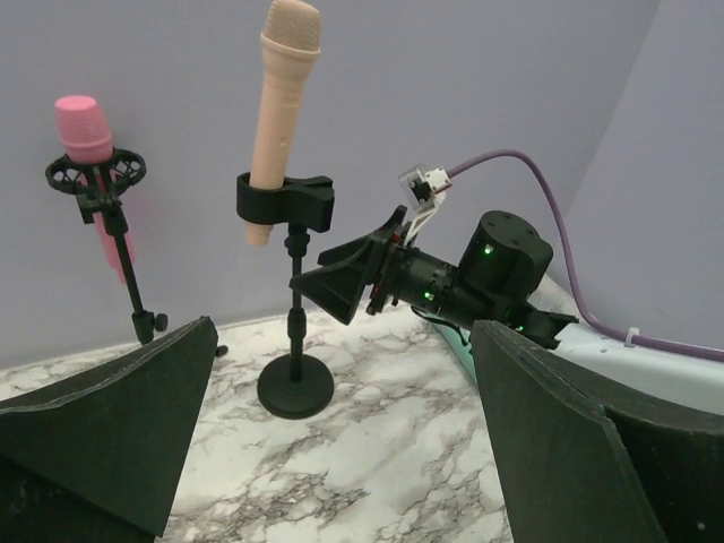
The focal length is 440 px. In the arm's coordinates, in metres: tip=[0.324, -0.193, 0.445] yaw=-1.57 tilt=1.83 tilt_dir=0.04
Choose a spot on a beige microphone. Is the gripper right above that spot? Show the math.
Beige microphone: at (290, 36)
Spot straight below the gripper: below the image
Offset right in the image ≈ -0.061 m
Offset up in the image ≈ 0.285 m
Image right, in the arm's axes = (cos(yaw), sin(yaw)) = (cos(-1.57), sin(-1.57)) = (0.001, -1.000)
Image up, in the arm's axes = (-sin(yaw), cos(yaw)) = (1.000, 0.001)
Move = offset right × image right + offset up × image up = -0.061 × (0.001, -1.000) + 0.285 × (1.000, 0.001) = (0.285, 0.061) m
Target = tip + move = (0.324, -0.193) + (0.285, 0.061) = (0.609, -0.132) m
Distance to move = √(0.285² + 0.061²) = 0.291 m
Lined up (within 0.02 m)? 0.291 ≥ 0.02, so no
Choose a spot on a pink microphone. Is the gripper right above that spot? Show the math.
Pink microphone: at (84, 130)
Spot straight below the gripper: below the image
Offset right in the image ≈ -0.265 m
Offset up in the image ≈ 0.324 m
Image right, in the arm's axes = (cos(yaw), sin(yaw)) = (cos(-1.57), sin(-1.57)) = (0.001, -1.000)
Image up, in the arm's axes = (-sin(yaw), cos(yaw)) = (1.000, 0.001)
Move = offset right × image right + offset up × image up = -0.265 × (0.001, -1.000) + 0.324 × (1.000, 0.001) = (0.324, 0.265) m
Target = tip + move = (0.324, -0.193) + (0.324, 0.265) = (0.648, 0.072) m
Distance to move = √(0.324² + 0.265²) = 0.419 m
Lined up (within 0.02 m)? 0.419 ≥ 0.02, so no
